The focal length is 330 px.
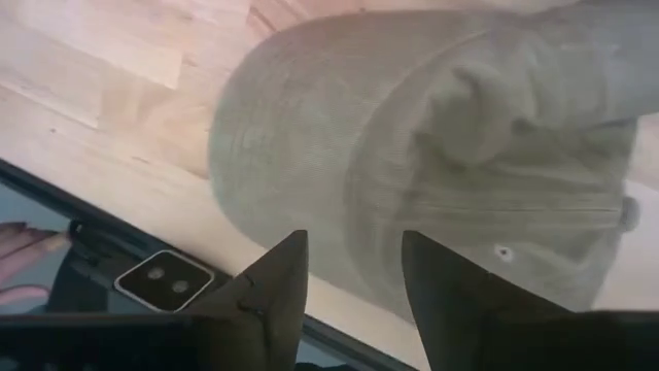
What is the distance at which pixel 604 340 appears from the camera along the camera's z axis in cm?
3.9

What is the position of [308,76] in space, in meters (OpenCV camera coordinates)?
(-0.008, -0.050, 0.149)

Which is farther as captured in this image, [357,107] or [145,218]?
[145,218]

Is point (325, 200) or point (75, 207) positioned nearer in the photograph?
point (325, 200)

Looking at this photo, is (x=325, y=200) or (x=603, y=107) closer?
(x=603, y=107)

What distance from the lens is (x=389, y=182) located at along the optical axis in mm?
125

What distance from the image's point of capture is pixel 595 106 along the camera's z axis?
10.7cm

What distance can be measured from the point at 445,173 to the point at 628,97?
0.060 metres

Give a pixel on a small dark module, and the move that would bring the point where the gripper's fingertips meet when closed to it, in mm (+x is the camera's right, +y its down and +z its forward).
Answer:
(165, 277), offset (-109, 36, 92)

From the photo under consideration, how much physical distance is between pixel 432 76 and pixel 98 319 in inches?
4.81

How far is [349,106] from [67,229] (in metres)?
0.249

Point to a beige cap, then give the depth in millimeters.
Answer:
(443, 134), 119 millimeters

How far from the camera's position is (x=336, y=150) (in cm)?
14.2

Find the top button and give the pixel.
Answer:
(625, 214)

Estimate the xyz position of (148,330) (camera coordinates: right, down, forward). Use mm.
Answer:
(-18, 15, 34)

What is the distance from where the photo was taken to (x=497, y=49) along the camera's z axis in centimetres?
11.5

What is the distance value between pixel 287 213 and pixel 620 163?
147 millimetres

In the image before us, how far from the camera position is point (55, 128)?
241 mm

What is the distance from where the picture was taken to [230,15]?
187mm

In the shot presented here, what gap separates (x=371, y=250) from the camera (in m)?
0.135
